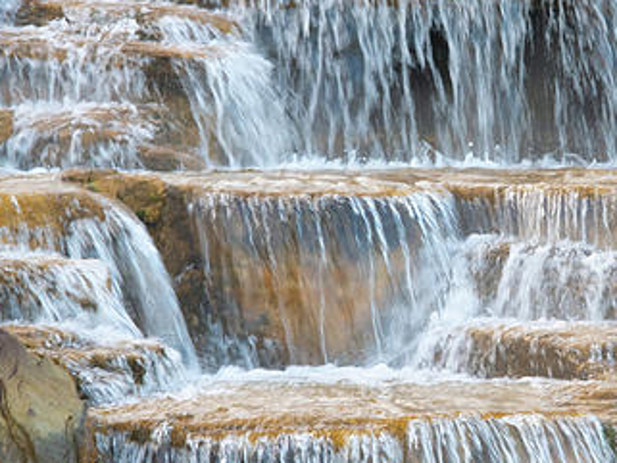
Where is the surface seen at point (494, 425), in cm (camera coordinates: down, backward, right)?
(75, -1508, 72)

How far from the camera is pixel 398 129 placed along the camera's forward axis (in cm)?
2522

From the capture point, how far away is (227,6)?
2495cm

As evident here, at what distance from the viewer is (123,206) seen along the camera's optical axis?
1935 centimetres

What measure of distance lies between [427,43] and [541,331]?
701cm

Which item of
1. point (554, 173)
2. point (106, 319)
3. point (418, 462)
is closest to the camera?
point (418, 462)

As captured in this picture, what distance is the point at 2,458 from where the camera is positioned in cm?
1450

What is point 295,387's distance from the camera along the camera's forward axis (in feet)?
58.0

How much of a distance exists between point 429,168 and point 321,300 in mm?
4843

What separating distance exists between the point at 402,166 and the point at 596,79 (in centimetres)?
149

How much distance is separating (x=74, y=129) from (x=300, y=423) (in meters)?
6.99

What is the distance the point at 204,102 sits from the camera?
23.3 m

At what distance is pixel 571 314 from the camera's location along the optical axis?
64.1 ft

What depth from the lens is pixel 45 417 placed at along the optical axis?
48.1ft

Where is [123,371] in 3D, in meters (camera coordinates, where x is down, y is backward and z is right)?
(0.58, -16.39, -0.77)

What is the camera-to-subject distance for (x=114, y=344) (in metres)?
16.7

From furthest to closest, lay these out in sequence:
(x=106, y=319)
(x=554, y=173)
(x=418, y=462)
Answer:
(x=554, y=173)
(x=106, y=319)
(x=418, y=462)

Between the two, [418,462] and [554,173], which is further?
[554,173]

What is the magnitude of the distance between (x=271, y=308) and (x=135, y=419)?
15.0 feet

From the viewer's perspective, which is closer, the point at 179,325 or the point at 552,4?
the point at 179,325

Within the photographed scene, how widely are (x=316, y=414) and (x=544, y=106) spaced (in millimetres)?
10163

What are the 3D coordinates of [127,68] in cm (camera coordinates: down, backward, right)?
(-95, -2298, -105)

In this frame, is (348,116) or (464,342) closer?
(464,342)
